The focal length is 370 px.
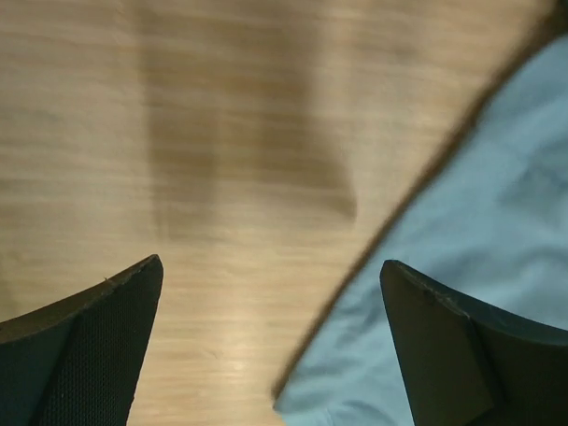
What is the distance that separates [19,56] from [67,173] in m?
0.042

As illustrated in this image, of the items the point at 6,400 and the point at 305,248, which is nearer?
the point at 6,400

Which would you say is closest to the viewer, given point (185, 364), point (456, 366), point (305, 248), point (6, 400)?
point (6, 400)

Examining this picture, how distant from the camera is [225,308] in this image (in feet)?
0.606

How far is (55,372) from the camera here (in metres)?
0.074

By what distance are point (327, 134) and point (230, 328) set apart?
113 mm

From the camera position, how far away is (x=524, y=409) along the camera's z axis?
0.066 meters

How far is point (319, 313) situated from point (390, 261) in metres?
0.069

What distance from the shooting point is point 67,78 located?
0.408ft

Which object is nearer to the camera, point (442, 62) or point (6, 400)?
point (6, 400)

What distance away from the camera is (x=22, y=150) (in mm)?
134

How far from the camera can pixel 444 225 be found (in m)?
0.176

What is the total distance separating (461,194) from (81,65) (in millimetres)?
162

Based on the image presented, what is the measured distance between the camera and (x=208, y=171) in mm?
148

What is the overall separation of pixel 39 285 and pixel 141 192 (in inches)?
2.72

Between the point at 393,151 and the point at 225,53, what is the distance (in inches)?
3.02

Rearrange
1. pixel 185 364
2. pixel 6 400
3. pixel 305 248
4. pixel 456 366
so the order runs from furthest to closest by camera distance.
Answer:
pixel 185 364
pixel 305 248
pixel 456 366
pixel 6 400

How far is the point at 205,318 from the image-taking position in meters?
0.186

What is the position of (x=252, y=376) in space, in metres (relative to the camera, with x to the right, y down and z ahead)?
(-0.018, 0.096, 0.213)

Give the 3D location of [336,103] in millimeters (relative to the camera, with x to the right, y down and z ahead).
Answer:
(20, -42, 140)

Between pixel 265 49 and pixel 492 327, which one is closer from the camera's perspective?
pixel 492 327

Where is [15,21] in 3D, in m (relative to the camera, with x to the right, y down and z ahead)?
(-0.084, -0.060, 0.115)

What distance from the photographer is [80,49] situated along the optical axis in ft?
0.397
